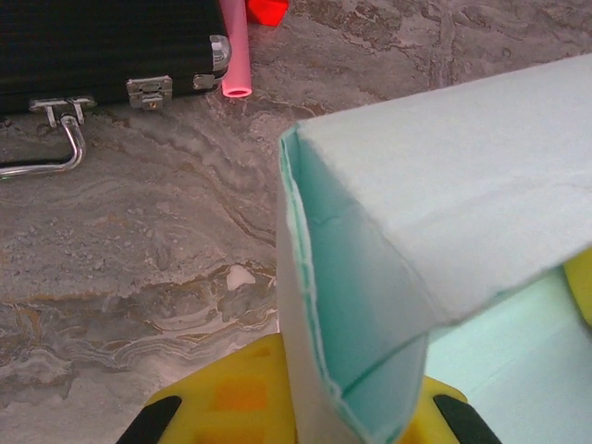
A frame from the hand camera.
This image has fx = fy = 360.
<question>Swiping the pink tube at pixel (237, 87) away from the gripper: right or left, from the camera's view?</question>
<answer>left</answer>
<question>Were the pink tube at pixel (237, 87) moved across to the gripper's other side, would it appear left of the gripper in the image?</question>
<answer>no</answer>
